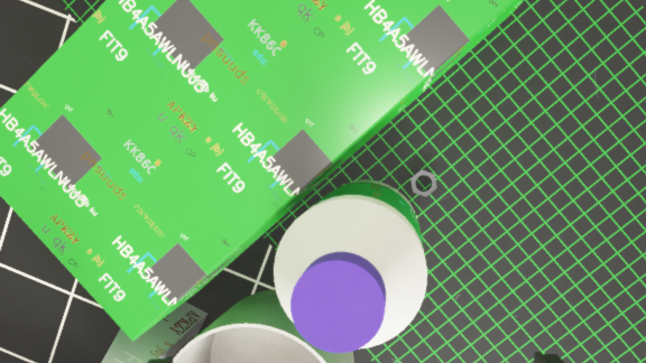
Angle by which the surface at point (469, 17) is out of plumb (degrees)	90 deg
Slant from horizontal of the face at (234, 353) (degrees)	0 deg
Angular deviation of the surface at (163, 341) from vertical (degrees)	0 deg
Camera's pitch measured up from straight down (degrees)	10 deg
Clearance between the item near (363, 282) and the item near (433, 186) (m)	0.005 m
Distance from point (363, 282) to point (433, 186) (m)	0.126 m
